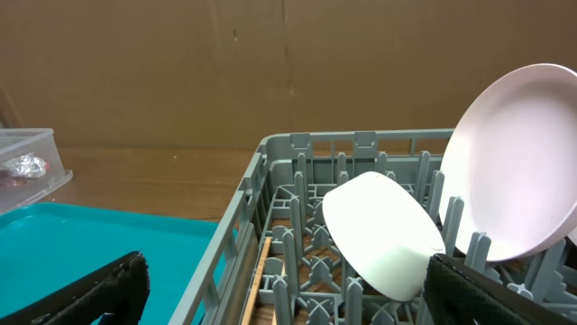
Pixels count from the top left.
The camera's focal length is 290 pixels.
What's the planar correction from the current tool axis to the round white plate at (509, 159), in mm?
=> The in-plane displacement from the gripper axis to the round white plate at (509, 159) amounts to 215 mm to the right and 43 mm down.
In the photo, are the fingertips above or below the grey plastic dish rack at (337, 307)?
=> In the photo, the fingertips are above the grey plastic dish rack at (337, 307).
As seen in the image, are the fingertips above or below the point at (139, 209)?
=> In the image, the fingertips are below the point at (139, 209).
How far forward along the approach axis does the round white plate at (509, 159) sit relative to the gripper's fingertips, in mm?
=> Approximately 185 mm.
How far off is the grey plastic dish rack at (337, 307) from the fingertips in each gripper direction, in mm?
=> You'd move 47 mm to the right, 162 mm down and 116 mm forward.
